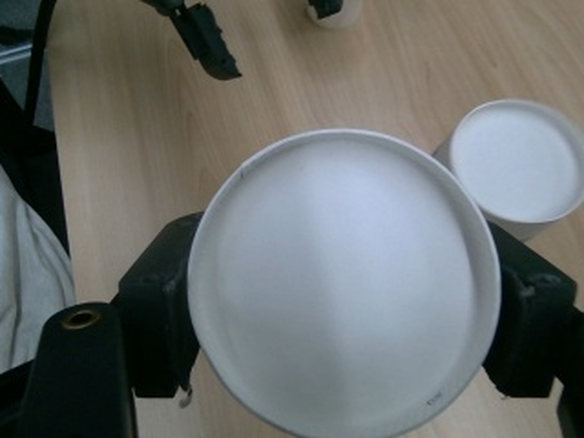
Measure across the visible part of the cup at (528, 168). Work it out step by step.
Actual size ~ 5.3 cm
Edges: (477, 108), (567, 214)
Size in the image = sqrt((567 - 477)**2 + (214 - 108)**2) = 139 px
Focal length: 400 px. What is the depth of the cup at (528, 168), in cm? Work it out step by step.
Depth = focal length * actual size / size in the image = 400 * 5.3 / 139 = 15.3 cm
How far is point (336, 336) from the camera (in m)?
0.076
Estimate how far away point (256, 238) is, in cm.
7.8
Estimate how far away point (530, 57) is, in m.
0.366
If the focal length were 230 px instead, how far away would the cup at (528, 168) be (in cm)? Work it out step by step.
Depth = focal length * actual size / size in the image = 230 * 5.3 / 139 = 8.8 cm
